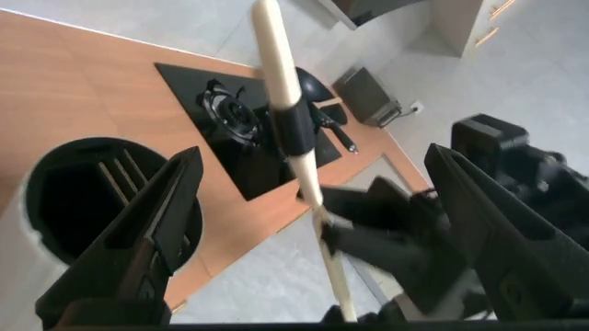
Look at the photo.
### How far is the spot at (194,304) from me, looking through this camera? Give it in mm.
1300 mm

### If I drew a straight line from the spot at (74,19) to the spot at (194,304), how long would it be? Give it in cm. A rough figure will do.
114 cm

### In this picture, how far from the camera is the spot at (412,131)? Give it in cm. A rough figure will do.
198 cm

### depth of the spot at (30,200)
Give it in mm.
203 mm

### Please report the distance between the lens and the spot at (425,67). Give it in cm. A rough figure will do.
189 cm

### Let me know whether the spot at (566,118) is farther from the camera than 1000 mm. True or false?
True

